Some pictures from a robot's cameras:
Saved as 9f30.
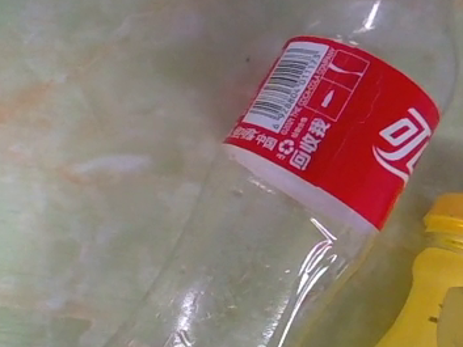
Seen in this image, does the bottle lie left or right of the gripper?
right
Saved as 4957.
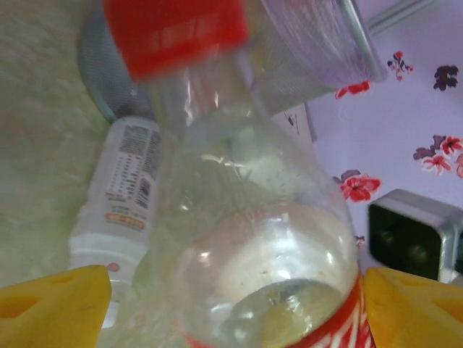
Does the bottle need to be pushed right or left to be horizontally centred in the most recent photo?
right
